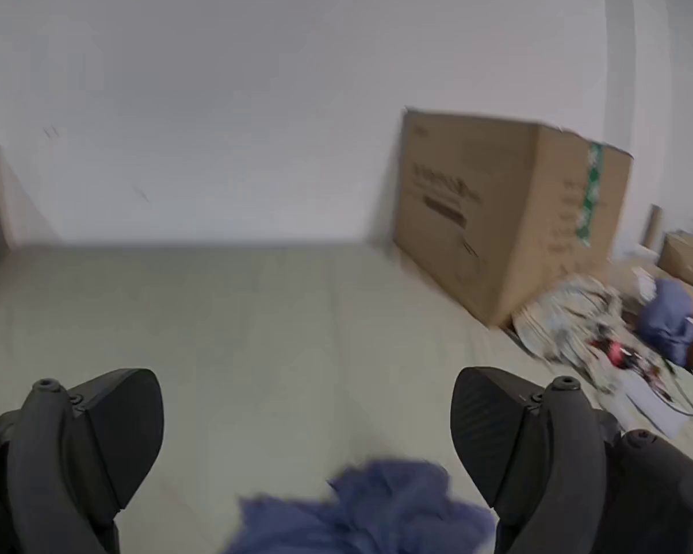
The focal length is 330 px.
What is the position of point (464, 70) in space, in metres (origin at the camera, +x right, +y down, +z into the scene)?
(0.493, -0.783, 1.060)

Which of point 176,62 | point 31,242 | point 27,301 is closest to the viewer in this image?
point 27,301

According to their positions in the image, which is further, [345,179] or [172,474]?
[345,179]

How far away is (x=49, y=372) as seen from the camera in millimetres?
425

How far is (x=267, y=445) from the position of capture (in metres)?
0.443

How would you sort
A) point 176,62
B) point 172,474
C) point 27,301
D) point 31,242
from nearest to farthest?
point 172,474
point 27,301
point 176,62
point 31,242

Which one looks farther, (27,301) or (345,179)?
(345,179)

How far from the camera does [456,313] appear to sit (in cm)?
83.6

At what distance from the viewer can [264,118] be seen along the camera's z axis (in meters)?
0.933

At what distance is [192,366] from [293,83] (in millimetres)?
878

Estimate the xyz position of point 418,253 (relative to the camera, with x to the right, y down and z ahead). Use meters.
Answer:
(0.249, -0.077, 1.106)

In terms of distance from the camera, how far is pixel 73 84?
652mm

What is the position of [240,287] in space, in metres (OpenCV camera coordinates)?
(-0.279, 0.032, 0.832)

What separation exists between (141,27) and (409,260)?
1182 mm

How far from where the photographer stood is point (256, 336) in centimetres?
66.4

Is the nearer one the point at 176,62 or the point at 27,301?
the point at 27,301

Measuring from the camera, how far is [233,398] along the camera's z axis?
51.1cm

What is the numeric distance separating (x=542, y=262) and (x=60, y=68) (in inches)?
60.53

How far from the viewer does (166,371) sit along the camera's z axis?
52.5 cm

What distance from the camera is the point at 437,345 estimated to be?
0.712m

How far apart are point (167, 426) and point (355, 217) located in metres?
0.959

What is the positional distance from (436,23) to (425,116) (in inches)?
16.35

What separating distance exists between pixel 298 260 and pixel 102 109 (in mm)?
820
